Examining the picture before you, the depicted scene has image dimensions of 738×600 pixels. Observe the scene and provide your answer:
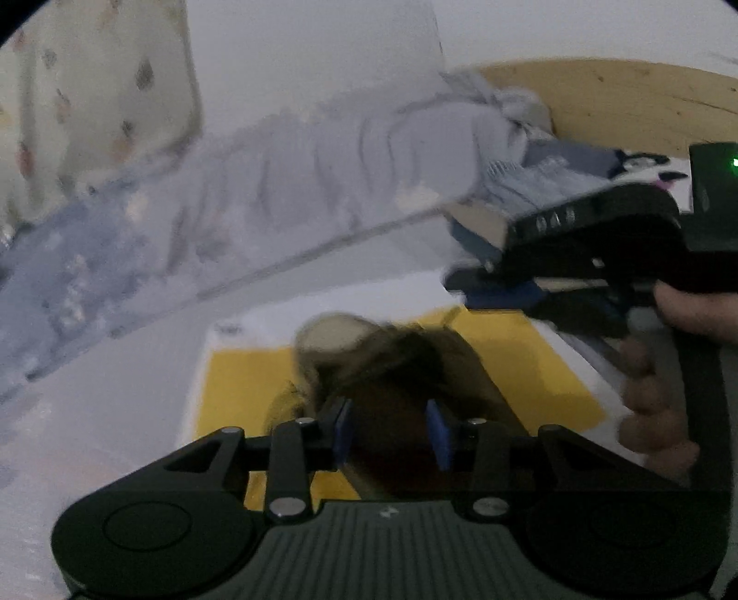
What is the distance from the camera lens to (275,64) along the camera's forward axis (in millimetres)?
948

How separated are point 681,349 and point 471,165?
2.472 feet

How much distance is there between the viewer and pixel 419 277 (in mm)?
408

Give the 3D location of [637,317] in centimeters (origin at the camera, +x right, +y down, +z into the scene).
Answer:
(11.6, -0.2, 13.0)

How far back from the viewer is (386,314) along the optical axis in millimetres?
363

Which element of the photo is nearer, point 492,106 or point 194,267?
point 194,267

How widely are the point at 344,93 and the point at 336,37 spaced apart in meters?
0.265

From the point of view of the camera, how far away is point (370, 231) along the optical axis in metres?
0.635

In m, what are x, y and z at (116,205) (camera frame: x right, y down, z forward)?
(-0.695, -0.301, 0.635)

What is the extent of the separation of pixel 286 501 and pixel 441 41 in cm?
169.9

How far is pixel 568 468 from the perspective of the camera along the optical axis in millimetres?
67

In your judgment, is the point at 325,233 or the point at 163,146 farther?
the point at 163,146

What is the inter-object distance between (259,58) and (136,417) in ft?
4.090

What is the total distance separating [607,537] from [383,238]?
0.588m

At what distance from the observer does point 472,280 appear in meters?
0.194

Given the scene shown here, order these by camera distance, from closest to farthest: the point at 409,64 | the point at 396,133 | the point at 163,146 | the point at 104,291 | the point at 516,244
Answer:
the point at 516,244 < the point at 104,291 < the point at 396,133 < the point at 163,146 < the point at 409,64

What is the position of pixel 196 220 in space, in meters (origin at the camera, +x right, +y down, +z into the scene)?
(-0.423, -0.225, 0.649)

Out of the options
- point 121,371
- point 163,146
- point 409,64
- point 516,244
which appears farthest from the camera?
point 409,64

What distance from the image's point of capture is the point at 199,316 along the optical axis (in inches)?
17.53

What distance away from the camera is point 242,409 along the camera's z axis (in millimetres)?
271

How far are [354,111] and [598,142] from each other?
0.743m

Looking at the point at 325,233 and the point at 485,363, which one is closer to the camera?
the point at 485,363

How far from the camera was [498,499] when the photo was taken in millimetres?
60
